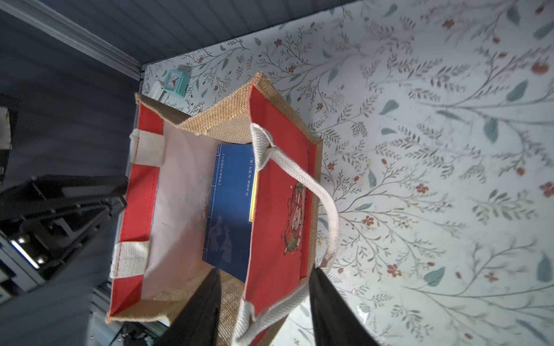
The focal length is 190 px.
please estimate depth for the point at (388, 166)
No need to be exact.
Around 33 centimetres.
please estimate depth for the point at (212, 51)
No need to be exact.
Around 54 centimetres.
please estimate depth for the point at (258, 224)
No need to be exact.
Around 17 centimetres.
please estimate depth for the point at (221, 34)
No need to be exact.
Around 51 centimetres.
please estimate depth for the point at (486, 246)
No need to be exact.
Around 27 centimetres.
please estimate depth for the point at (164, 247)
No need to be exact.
Around 27 centimetres.
